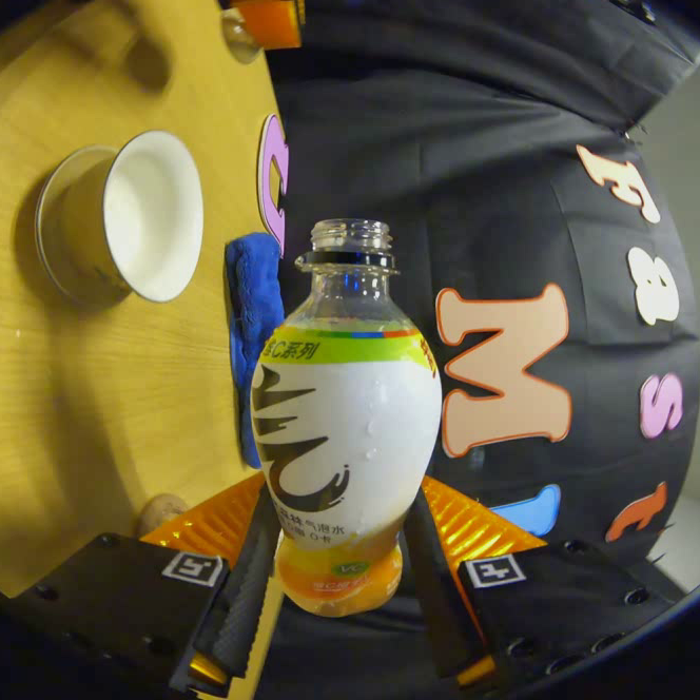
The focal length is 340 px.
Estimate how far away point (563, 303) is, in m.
0.706
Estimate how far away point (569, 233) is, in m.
0.766
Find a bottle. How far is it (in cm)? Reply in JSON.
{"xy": [345, 392], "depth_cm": 8.0}
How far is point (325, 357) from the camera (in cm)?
8.3
